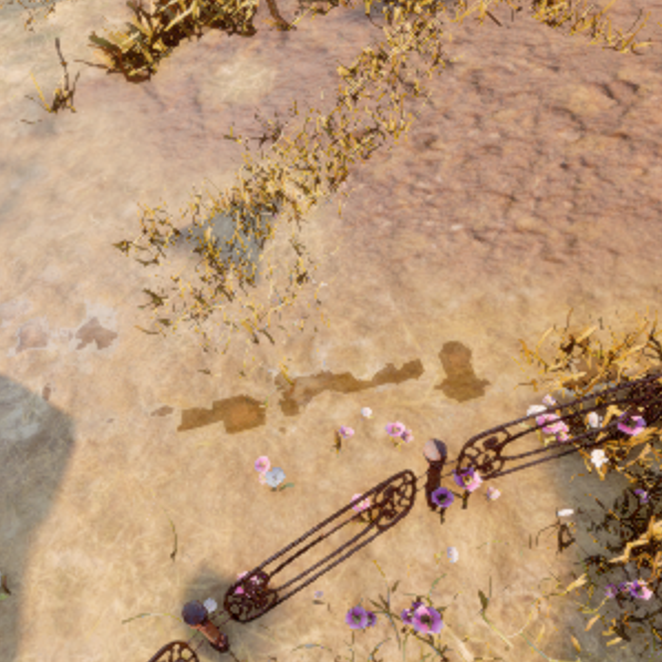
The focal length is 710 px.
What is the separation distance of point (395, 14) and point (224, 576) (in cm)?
759

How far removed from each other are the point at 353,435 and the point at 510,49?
18.6 feet

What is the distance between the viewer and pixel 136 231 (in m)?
8.15

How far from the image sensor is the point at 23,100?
9957 millimetres

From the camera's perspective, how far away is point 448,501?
18.1ft

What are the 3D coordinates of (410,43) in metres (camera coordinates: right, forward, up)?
(0.92, 9.56, 3.66)

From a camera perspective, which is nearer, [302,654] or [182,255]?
[302,654]

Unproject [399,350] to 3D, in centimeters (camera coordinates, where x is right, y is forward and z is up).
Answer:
(57, 678, -20)

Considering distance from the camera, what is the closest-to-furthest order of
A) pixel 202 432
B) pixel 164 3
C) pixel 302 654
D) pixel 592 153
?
pixel 302 654, pixel 202 432, pixel 592 153, pixel 164 3

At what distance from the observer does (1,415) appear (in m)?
6.77

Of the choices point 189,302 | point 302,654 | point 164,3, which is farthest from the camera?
point 164,3

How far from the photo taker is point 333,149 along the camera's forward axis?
27.3ft

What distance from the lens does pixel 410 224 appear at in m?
7.78

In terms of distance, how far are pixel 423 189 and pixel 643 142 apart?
2178 mm

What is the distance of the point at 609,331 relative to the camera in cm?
657

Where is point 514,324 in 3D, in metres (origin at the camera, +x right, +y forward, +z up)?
(1.58, 6.82, 0.04)

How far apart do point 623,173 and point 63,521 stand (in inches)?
253

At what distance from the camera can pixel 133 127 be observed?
30.4ft

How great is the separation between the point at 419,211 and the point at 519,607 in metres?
4.15

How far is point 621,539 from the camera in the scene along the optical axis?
5.38m

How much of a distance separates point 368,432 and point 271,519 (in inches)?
44.9

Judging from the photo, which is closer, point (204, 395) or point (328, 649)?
point (328, 649)

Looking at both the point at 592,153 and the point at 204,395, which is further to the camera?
the point at 592,153
